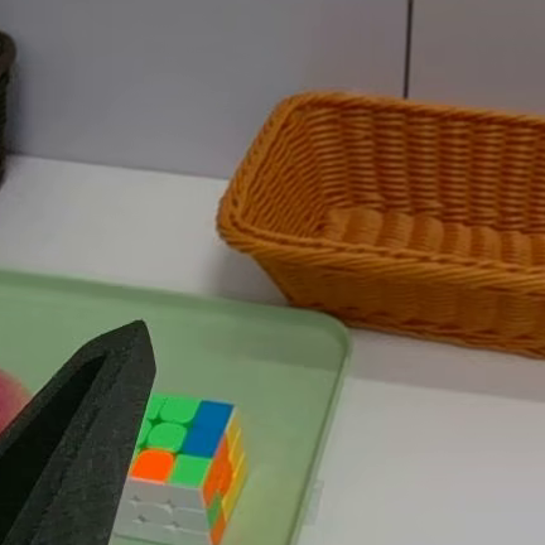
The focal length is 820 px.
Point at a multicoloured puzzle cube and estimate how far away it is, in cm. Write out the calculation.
Location: (186, 476)
Opposite edges: (169, 544), (205, 400)
Apparent span = √((205 − 169)² + (544 − 400)²) = 148 px
Actual span ≈ 7.6 cm
Depth = focal length × actual span ÷ apparent span = 820 × 7.6 ÷ 148 = 42.1 cm
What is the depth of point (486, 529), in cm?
44.1
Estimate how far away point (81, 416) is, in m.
0.10
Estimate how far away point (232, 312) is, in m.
0.55
